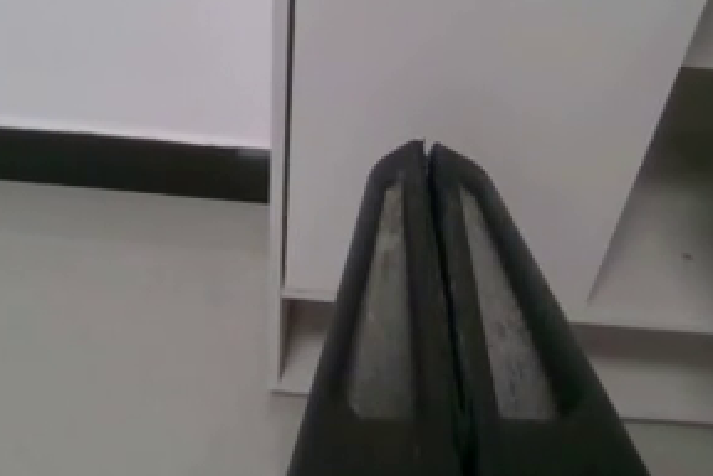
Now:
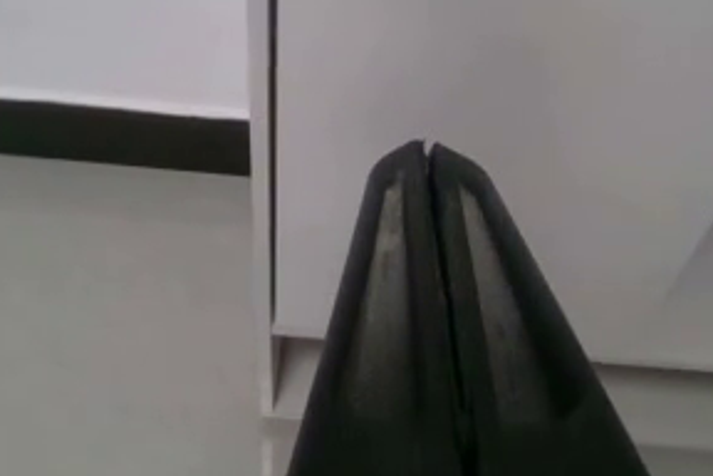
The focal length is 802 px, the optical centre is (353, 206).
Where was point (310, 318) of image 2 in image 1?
[319, 281]
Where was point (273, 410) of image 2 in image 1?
[279, 382]
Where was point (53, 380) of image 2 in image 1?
[88, 362]
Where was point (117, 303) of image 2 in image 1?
[144, 301]
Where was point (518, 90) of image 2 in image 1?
[478, 63]
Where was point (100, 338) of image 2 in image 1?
[129, 328]
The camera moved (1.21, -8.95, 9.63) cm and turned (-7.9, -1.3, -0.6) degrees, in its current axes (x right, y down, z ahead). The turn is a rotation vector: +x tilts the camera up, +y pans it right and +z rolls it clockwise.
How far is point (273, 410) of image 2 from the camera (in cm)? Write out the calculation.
Same point in image 1: (279, 382)
Lens distortion: small
With the camera's turn undone = (279, 382) rotated by (7.9, 1.3, 0.6) degrees = (297, 268)
Parallax in y = 268 - 410 = -142 px
Pixels from centre = 268 - 206 = 62 px
Depth = (focal length × move down - pixels from centre × move ahead) / parallax = (802 × (-8.95) - 62 × 9.63) / (-142) = (-7177.9 - 597.06) / (-142) = -7774.96 / (-142) = 54.8 cm
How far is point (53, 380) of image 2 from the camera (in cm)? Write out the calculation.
Same point in image 1: (88, 362)
Lens distortion: small
With the camera's turn undone = (88, 362) rotated by (7.9, 1.3, 0.6) degrees = (111, 246)
Parallax in y = 246 - 380 = -134 px
Pixels from centre = 246 - 206 = 40 px
Depth = (focal length × move down - pixels from centre × move ahead) / parallax = (802 × (-8.95) - 40 × 9.63) / (-134) = (-7177.9 - 385.2) / (-134) = -7563.1 / (-134) = 56.4 cm
